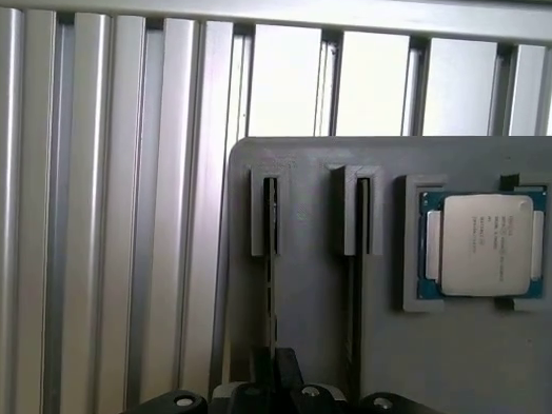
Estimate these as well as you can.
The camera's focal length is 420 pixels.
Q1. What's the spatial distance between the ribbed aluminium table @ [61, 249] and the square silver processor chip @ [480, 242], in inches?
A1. 7.2 in

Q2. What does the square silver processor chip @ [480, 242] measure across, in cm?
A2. 4.0 cm

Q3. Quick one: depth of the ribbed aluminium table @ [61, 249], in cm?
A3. 19.3 cm

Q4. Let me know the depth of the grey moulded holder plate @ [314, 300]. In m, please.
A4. 0.185 m

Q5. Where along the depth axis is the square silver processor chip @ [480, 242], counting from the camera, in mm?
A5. 170 mm

